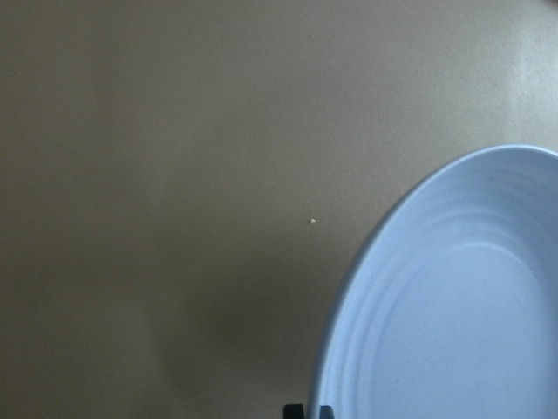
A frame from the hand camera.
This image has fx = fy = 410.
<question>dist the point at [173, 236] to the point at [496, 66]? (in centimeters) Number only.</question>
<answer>24.0</answer>
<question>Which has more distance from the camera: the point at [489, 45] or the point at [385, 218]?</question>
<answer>point at [489, 45]</answer>
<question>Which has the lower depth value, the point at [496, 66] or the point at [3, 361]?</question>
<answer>point at [3, 361]</answer>
